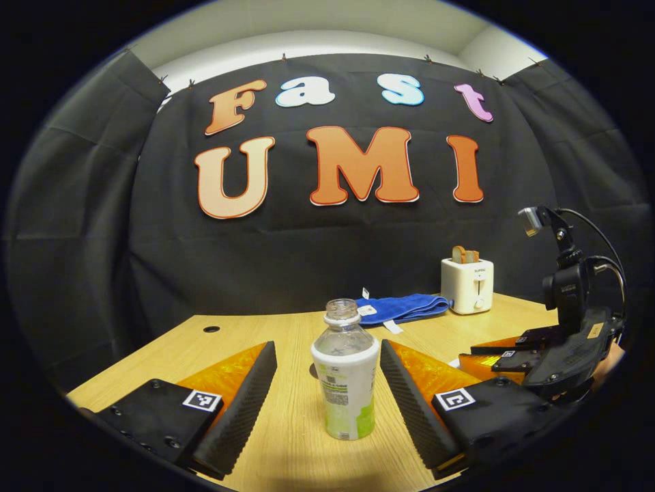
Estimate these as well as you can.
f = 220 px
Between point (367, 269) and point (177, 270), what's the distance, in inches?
Around 26.7 inches.

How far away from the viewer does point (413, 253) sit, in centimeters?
That's 67.9 centimeters.

